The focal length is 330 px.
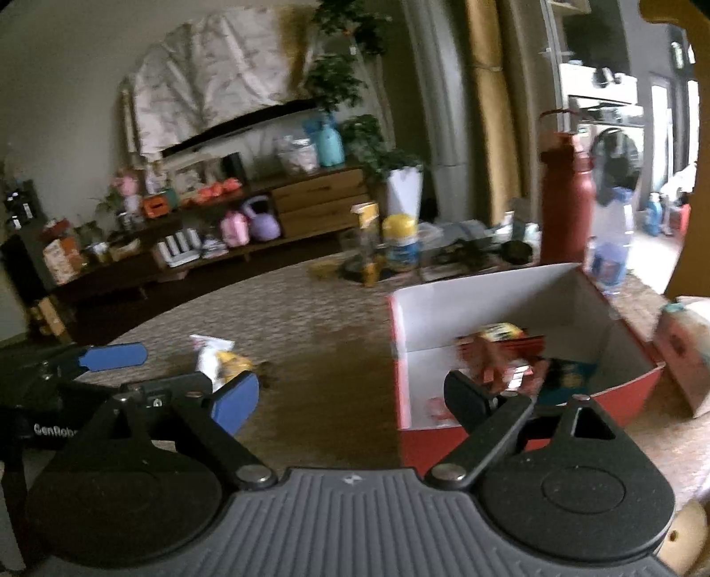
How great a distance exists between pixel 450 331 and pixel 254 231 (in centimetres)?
157.8

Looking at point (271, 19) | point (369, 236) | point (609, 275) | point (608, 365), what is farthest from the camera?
point (271, 19)

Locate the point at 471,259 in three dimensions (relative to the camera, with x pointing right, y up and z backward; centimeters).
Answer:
(22.5, 6.9, -60.1)

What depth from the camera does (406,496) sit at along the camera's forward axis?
0.050 meters

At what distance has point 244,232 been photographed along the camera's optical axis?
1805 mm

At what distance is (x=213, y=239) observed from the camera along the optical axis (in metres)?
1.834

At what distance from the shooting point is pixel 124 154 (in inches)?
66.07

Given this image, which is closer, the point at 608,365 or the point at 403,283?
the point at 608,365

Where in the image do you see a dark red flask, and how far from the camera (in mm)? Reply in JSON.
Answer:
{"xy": [566, 199], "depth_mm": 436}

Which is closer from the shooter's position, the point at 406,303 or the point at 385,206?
the point at 406,303

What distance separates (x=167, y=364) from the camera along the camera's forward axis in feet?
1.846

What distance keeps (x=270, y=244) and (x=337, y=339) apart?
142.7 cm

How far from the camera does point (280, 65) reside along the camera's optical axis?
4.852ft

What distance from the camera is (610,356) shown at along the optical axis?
310 mm

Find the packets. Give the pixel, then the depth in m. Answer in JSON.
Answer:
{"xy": [497, 355], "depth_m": 0.318}

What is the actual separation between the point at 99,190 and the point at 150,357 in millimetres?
2027

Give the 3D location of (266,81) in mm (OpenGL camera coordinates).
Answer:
(-473, 1184, -1514)

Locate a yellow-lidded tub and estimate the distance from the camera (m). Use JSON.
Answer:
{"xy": [399, 242], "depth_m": 0.611}

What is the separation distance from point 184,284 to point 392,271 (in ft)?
5.818

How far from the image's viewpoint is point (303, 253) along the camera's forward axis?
6.188 ft

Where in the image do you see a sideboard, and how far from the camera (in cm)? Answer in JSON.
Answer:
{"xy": [310, 208], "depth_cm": 173.0}

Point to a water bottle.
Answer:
(610, 248)

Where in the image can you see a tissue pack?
(685, 350)
